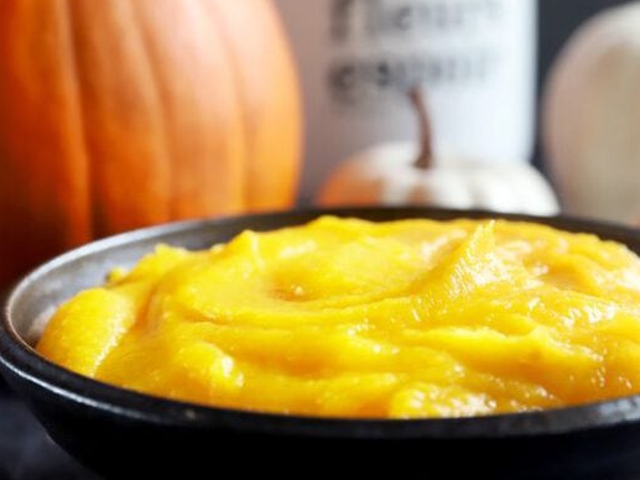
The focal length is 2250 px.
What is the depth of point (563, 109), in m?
0.860
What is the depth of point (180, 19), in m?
0.719
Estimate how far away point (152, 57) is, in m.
0.712
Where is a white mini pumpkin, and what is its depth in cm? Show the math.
Location: (436, 180)
Edge pixels: (334, 170), (552, 192)
Apparent size = √((552 − 334)² + (192 − 170)²) = 219 px
Real size ≈ 7.5 cm
Depth = focal length × real size ÷ apparent size = 2250 × 7.5 ÷ 219 = 77.1 cm
